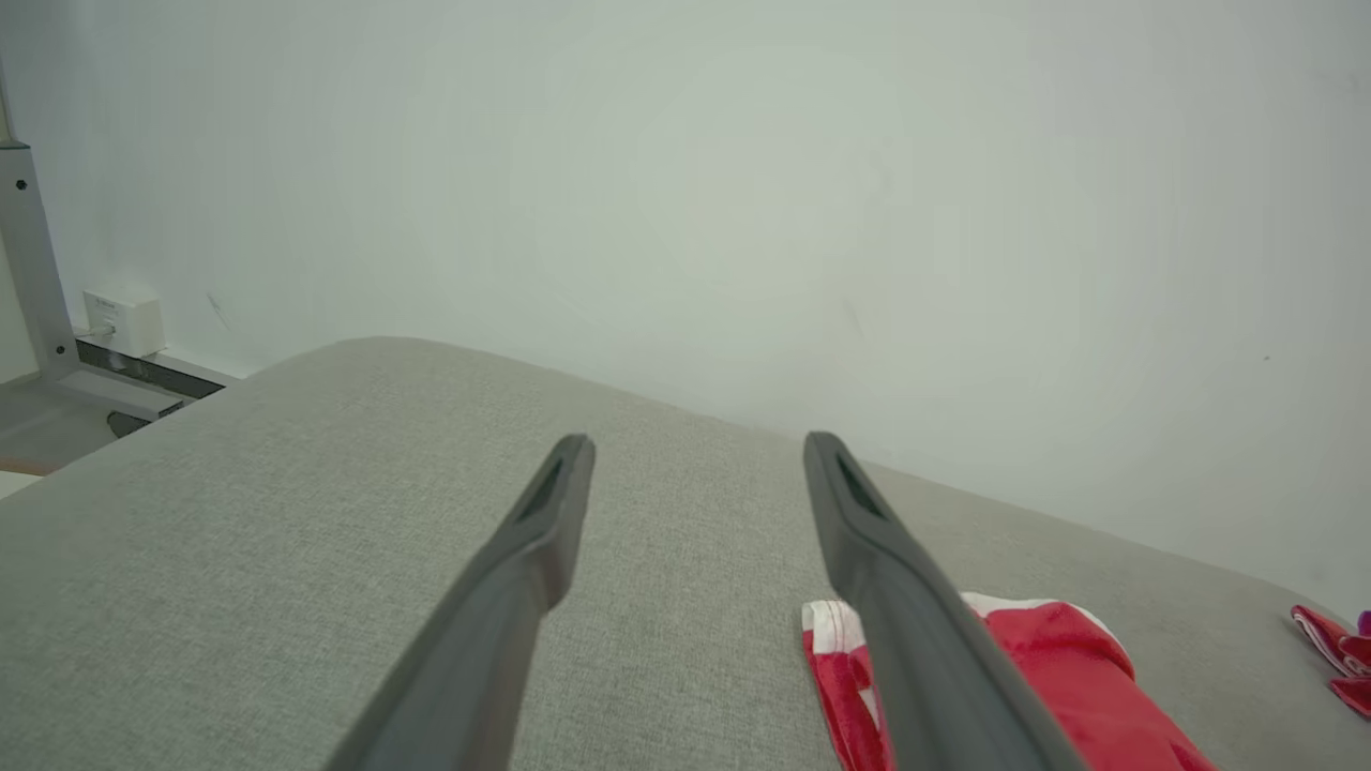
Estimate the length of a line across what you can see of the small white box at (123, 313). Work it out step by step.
Physical size ≈ 9.9 cm
Opposite edges: (119, 286), (129, 354)
Size in the image = √((129 − 119)² + (354 − 286)²) = 69 px
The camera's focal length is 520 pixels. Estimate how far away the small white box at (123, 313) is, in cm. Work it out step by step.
Depth = focal length × physical size ÷ size in the image = 520 × 9.9 ÷ 69 = 74.6 cm
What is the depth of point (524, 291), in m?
0.686
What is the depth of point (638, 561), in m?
0.267
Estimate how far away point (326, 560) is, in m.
0.225
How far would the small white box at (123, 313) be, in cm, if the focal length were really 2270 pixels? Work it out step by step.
Depth = focal length × physical size ÷ size in the image = 2270 × 9.9 ÷ 69 = 325.7 cm
